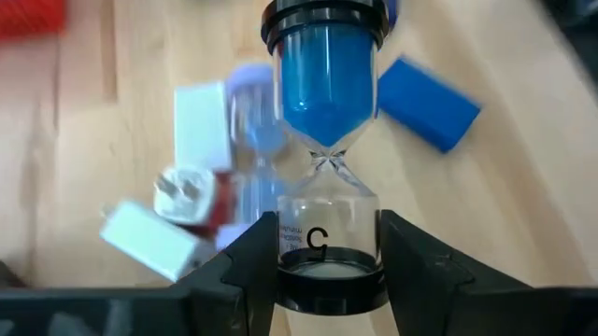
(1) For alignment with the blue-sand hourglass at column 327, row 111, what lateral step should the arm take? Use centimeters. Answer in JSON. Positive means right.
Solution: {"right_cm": -0.2}
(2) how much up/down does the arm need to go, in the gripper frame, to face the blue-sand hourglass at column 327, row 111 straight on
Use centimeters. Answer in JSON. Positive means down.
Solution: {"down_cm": -4.1}
